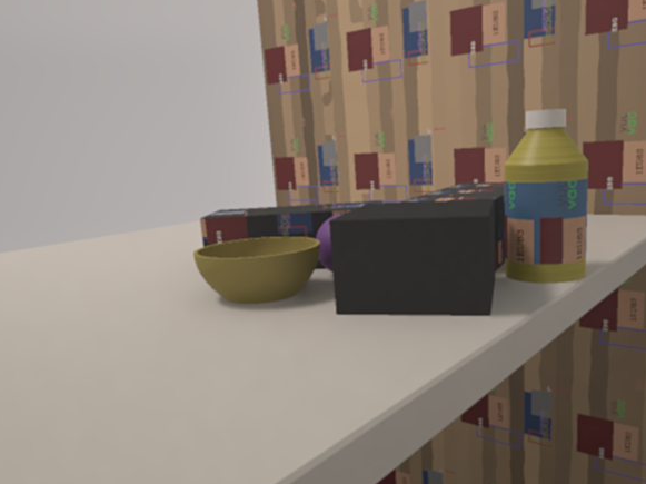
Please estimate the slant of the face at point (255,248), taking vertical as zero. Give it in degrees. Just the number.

12

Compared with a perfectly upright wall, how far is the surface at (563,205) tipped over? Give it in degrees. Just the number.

0

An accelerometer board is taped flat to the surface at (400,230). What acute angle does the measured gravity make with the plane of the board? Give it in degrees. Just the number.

0

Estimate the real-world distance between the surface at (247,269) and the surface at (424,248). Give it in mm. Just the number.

131

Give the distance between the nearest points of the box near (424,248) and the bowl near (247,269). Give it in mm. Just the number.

29

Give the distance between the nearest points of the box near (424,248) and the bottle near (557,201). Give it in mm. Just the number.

11

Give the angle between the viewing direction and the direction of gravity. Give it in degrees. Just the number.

81

